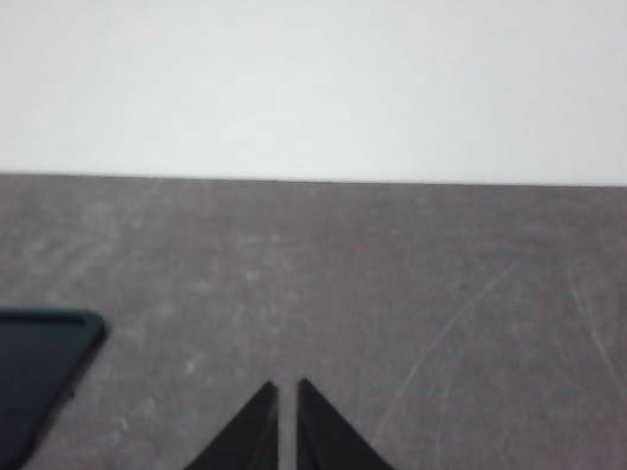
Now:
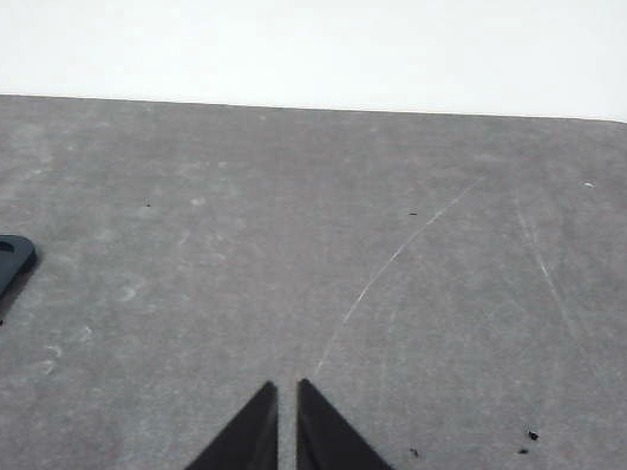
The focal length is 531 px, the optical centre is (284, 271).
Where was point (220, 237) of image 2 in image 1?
[273, 311]
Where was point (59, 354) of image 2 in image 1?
[125, 427]
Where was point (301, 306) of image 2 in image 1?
[353, 382]
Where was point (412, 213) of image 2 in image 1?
[462, 286]
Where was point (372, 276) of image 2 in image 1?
[423, 352]
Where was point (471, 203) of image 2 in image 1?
[522, 276]
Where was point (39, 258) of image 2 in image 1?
[107, 332]
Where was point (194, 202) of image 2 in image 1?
[249, 276]
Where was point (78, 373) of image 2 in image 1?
[142, 446]
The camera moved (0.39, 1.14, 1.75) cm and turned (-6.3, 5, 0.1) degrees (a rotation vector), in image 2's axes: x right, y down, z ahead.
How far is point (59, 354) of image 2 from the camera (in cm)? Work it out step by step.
Match in image 1: (125, 427)
Lens distortion: small
Corrected for the turn = (125, 427) rotated by (6.3, -5, -0.1) degrees = (78, 369)
Shift in x = 78 - 59 = 19 px
Pixels from centre = 78 - 284 = -206 px
Depth = (focal length · move right - pixels from centre · move ahead) / shift = (531 · 0.39 - (-206) · 1.75) / 19 = (207.09 - (-360.5)) / 19 = 567.59 / 19 = 29.9 cm
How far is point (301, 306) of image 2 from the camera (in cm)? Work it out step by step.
Match in image 1: (353, 382)
Lens distortion: small
Corrected for the turn = (353, 382) rotated by (6.3, -5, -0.1) degrees = (306, 321)
Shift in y = 321 - 306 = 15 px
Pixels from centre = 321 - 271 = 50 px
Depth = (focal length · move down - pixels from centre · move ahead) / shift = (531 · 1.14 - 50 · 1.75) / 15 = (605.34 - 87.5) / 15 = 517.84 / 15 = 34.5 cm
